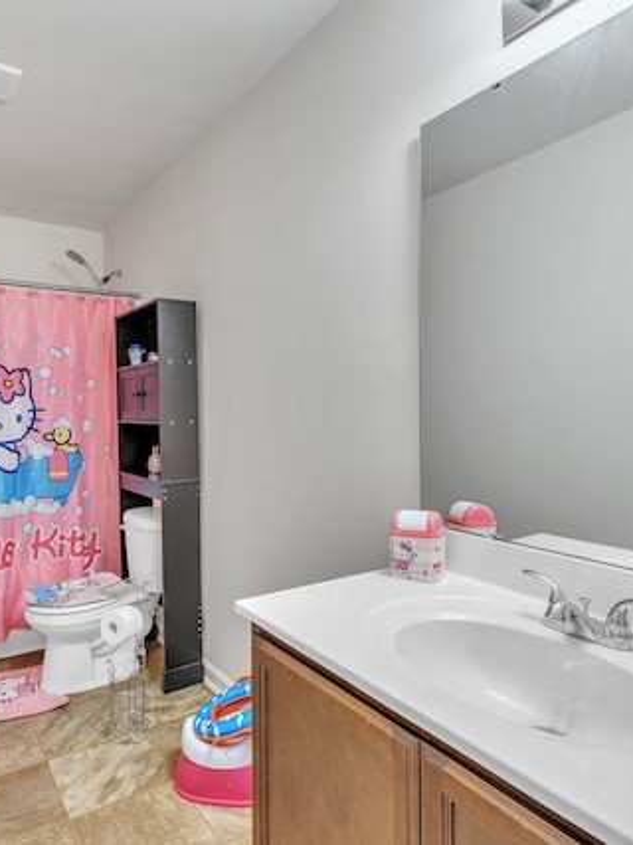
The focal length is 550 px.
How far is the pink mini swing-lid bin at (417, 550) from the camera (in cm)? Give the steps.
Endpoints: (418, 509), (418, 581)
Physical size ~ 17.0 cm
Size in pixels = 581 - 509 = 72 px
Distance from the camera = focal length * physical size / size in pixels = 550 * 17.0 / 72 = 129.9 cm
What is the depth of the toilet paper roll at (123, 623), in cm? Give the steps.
Endpoints: (100, 628), (145, 628)
Physical size ~ 18.8 cm
Size in pixels = 145 - 100 = 45 px
Distance from the camera = focal length * physical size / size in pixels = 550 * 18.8 / 45 = 229.8 cm
